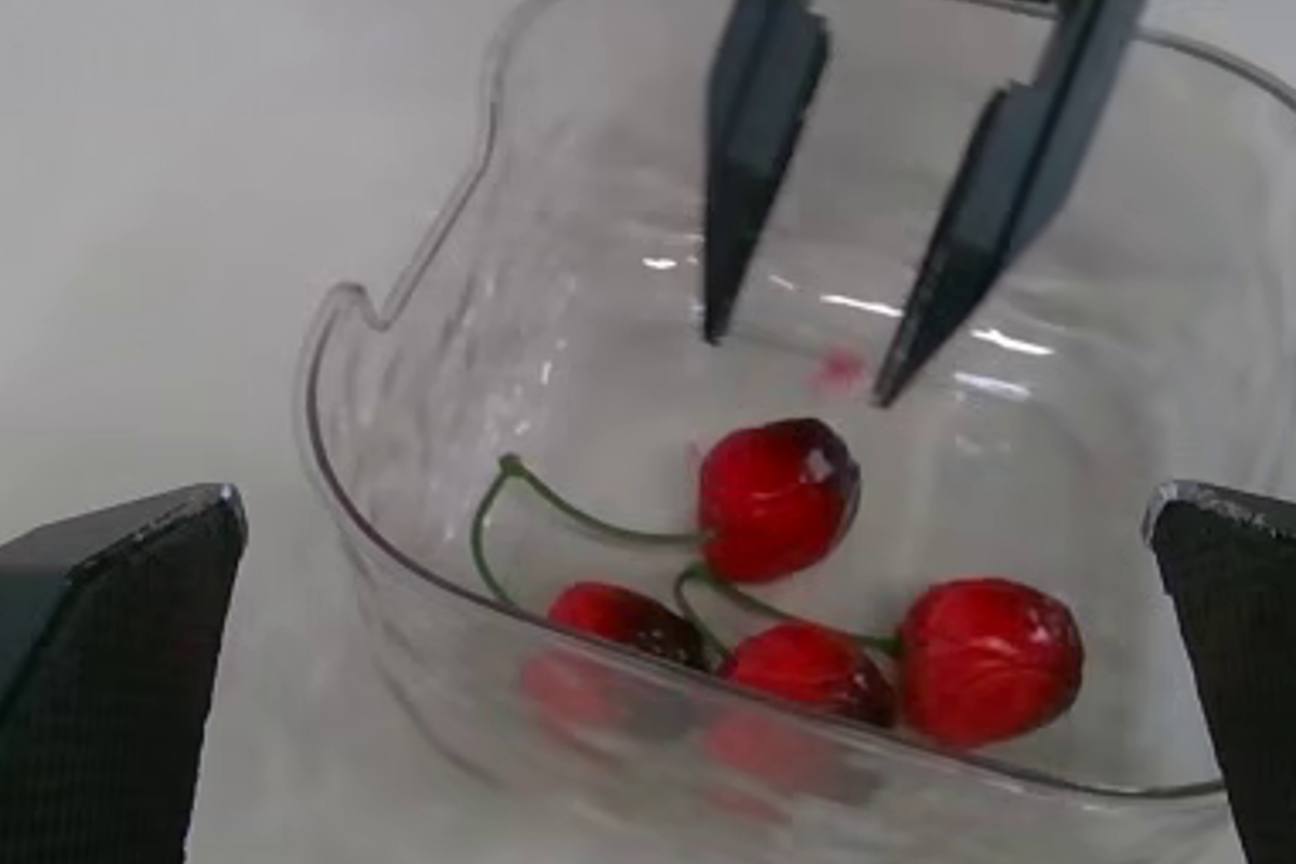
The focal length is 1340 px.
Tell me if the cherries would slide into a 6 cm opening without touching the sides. yes
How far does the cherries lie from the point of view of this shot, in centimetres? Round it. 23 cm
